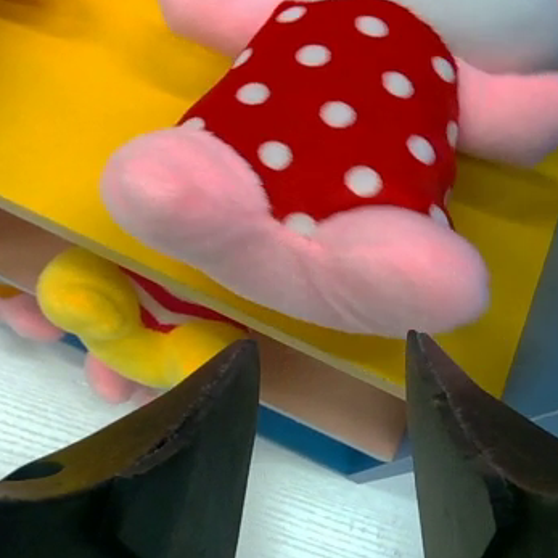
Q1. How far do I need to slide sideways to line up with the plush at pixel (399, 20) in centimeters?
A1. 2.0 centimetres right.

Q2. How much reach is still needed along the approach axis to get level with the plush at pixel (399, 20) in centimeters?
A2. About 10.0 centimetres.

Q3. Which direction, left or right, aligns the end effector with the yellow board at pixel (20, 97)?
A3. Left.

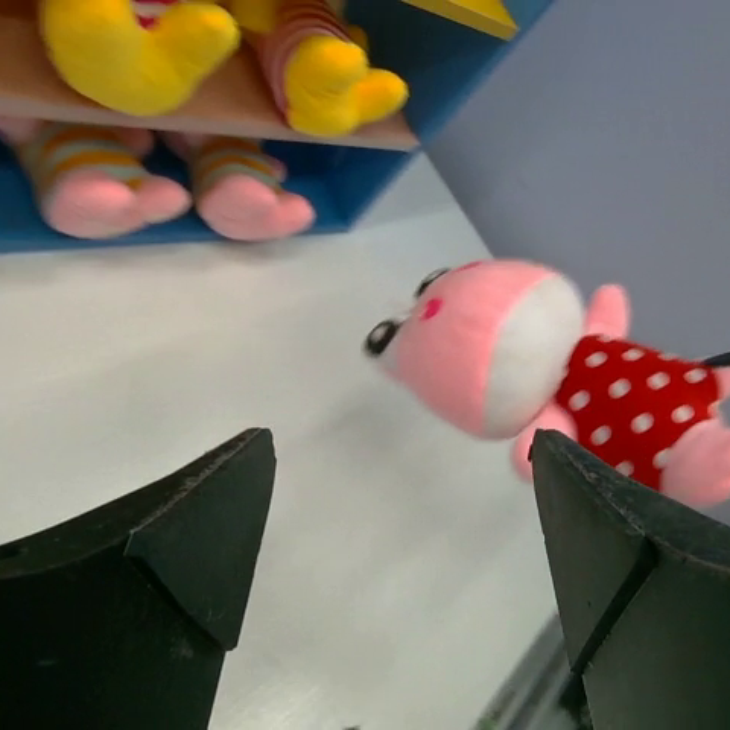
Q4. How far do I need to slide sideways to line up with the plush at pixel (498, 345) in centimeters?
A4. 4.1 centimetres right.

Q5. How much reach is still needed along the approach axis to get level with the plush at pixel (498, 345) in centimeters?
A5. About 10.7 centimetres.

Q6. Which direction, left or right, aligns the end effector with the yellow board at pixel (501, 22)?
A6. Right.

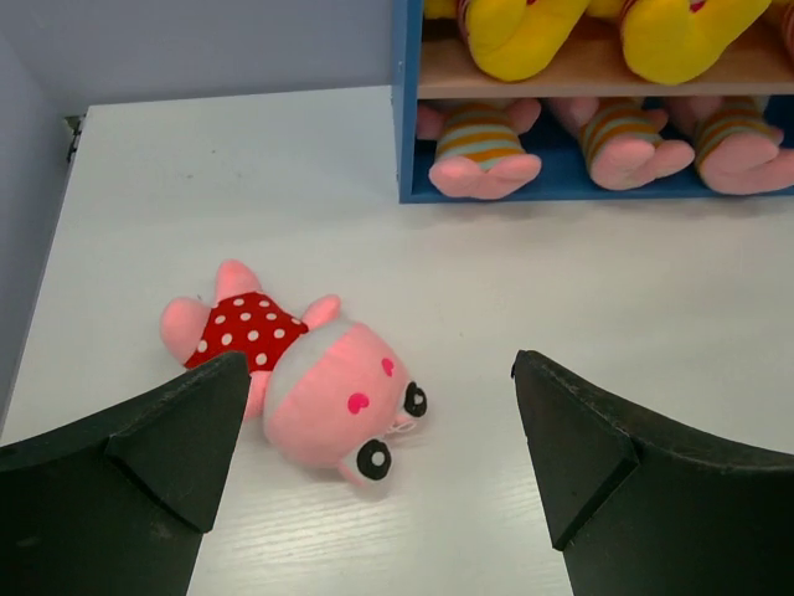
Q7. How far do I need to slide sideways to line up with the plush at pixel (331, 390) in centimeters?
A7. 4.0 centimetres left.

Q8. How much reach is still needed along the approach axis to get level with the plush at pixel (331, 390) in centimeters?
A8. About 7.9 centimetres.

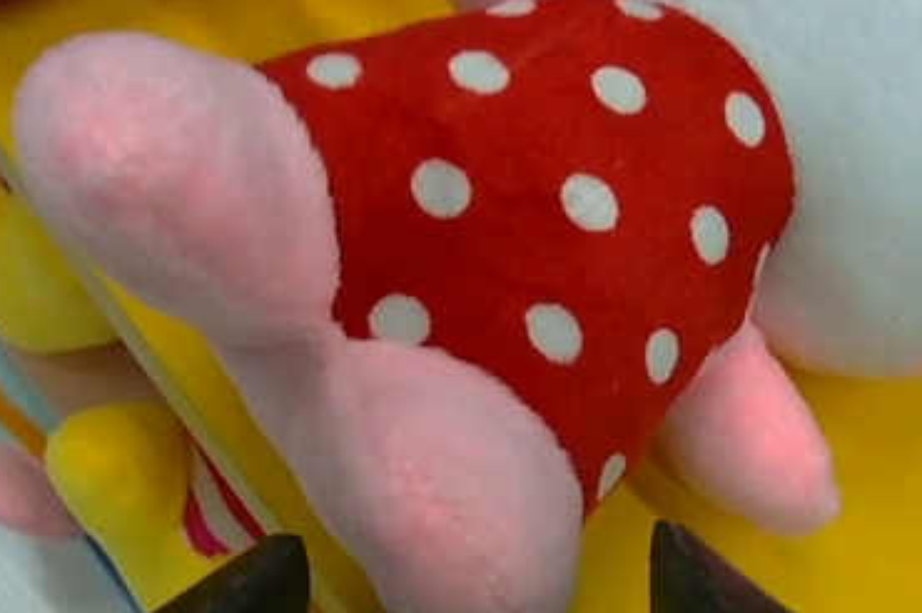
Q9. How far do I need to slide sideways to line up with the plush at pixel (731, 130) in centimeters?
A9. 3.8 centimetres right.

Q10. How much reach is still needed along the approach axis to get level with the plush at pixel (731, 130) in centimeters?
A10. About 4.7 centimetres.

